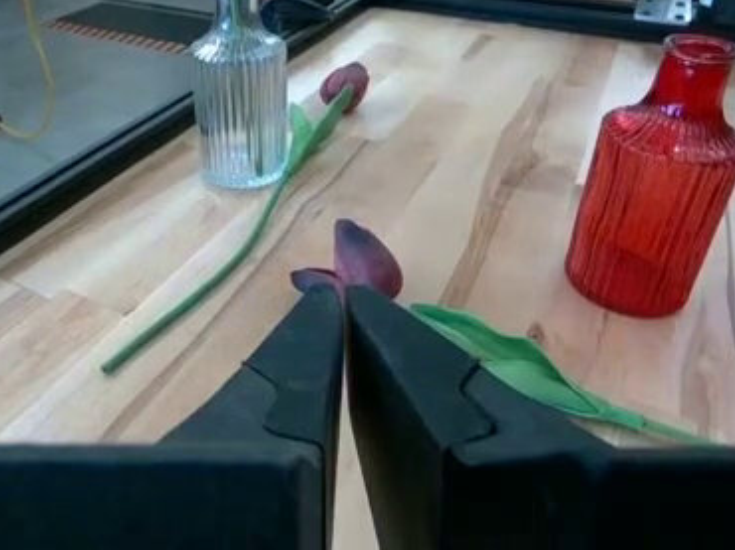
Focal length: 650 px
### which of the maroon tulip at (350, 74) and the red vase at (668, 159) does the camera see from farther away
the maroon tulip

